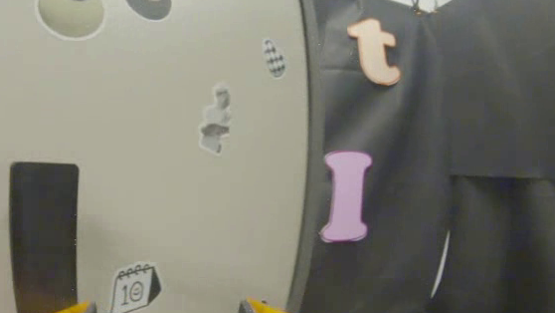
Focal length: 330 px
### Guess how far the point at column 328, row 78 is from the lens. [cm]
102.2 cm.

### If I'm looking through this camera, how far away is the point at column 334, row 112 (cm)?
101.3 cm.

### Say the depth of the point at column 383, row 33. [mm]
1081 mm.

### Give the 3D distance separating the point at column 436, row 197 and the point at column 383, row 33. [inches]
26.1 in.

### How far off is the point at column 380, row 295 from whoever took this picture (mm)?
1002 mm.

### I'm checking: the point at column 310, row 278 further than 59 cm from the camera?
Yep.

